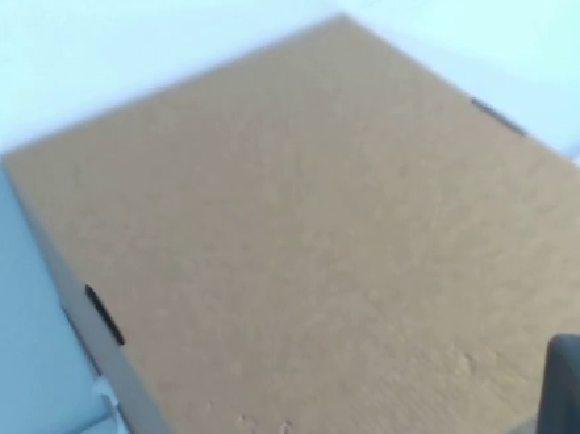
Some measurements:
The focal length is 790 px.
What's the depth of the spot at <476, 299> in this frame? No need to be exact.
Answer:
0.40 metres.
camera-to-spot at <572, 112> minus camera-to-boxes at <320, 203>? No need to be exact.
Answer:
0.38 metres.
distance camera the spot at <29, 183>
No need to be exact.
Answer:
0.49 metres.
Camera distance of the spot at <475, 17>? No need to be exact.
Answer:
0.67 metres.
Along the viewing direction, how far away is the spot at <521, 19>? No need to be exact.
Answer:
0.71 metres.
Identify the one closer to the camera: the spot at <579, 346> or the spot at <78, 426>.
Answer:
The spot at <579, 346>.
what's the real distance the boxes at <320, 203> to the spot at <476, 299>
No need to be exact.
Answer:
0.11 metres.
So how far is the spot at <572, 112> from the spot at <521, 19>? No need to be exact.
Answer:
0.18 metres.
